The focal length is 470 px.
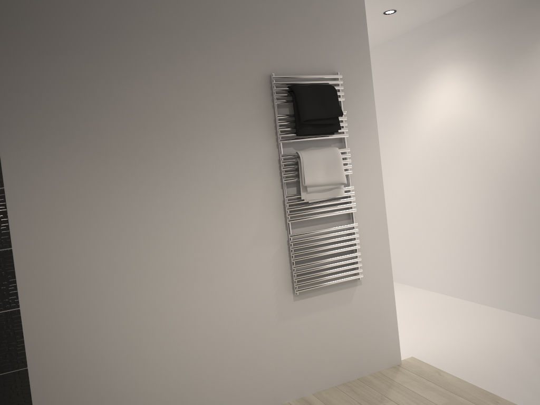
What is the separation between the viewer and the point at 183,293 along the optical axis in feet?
8.12

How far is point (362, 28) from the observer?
297cm

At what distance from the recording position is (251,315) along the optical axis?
8.63ft

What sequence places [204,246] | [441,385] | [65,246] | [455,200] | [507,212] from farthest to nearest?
[455,200] → [507,212] → [441,385] → [204,246] → [65,246]

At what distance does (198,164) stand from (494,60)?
258 cm

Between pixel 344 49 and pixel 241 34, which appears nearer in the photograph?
pixel 241 34

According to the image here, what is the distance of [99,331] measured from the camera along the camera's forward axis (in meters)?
2.30

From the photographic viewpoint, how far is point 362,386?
2.81 m

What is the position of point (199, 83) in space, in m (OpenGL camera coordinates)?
(-0.38, 0.56, -2.52)

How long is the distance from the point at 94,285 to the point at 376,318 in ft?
5.66

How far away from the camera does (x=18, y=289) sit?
216 cm

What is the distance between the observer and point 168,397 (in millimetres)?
2433

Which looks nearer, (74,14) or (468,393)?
(74,14)

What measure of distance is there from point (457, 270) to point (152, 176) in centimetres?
307

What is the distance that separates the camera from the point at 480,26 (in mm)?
3737

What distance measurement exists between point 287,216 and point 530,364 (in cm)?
176

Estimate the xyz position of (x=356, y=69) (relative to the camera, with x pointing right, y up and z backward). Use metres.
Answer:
(0.54, 0.74, -2.95)

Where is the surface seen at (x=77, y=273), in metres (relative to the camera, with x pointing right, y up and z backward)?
(-0.93, -0.42, -2.26)

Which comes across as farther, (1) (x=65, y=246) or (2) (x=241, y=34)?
(2) (x=241, y=34)

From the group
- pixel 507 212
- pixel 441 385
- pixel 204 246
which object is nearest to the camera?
pixel 204 246

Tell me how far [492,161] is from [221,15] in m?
2.50

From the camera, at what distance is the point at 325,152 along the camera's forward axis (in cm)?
276

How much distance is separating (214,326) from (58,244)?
916mm
